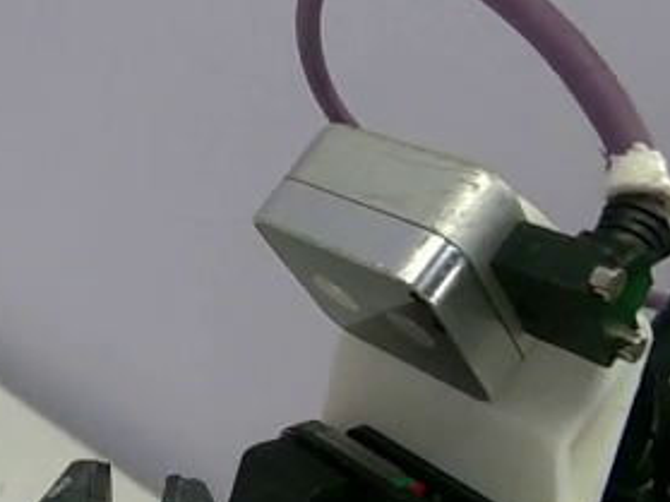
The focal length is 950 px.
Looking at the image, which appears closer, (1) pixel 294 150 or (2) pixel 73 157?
(1) pixel 294 150

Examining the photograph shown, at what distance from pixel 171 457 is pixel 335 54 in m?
0.39

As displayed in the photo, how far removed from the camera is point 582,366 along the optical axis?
167 millimetres

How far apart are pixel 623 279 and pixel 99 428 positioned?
2.671ft

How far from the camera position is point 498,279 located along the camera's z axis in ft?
0.51

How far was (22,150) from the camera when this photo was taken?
875 mm

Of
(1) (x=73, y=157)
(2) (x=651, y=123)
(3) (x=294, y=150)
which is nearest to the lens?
(2) (x=651, y=123)

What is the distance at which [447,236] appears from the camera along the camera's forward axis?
0.15 meters

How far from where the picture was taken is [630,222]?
0.522ft

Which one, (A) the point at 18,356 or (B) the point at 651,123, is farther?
(A) the point at 18,356

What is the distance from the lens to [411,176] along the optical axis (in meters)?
0.16

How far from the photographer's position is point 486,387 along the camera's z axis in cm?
16.6

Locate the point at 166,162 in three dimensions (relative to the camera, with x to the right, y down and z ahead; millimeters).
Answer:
(-149, -78, 838)

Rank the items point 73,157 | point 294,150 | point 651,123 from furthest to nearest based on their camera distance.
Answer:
point 73,157
point 294,150
point 651,123

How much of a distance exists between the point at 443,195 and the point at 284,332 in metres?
0.69

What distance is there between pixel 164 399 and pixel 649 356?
27.75 inches

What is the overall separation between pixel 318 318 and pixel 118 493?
0.24 meters

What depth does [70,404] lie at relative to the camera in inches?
35.58

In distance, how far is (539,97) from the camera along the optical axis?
74.7cm

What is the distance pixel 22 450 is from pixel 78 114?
309 millimetres

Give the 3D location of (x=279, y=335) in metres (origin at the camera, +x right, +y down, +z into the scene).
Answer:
(-0.050, 0.074, 0.834)

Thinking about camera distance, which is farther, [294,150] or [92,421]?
[92,421]

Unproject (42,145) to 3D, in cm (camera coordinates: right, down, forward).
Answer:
(-27.3, -9.9, 87.0)
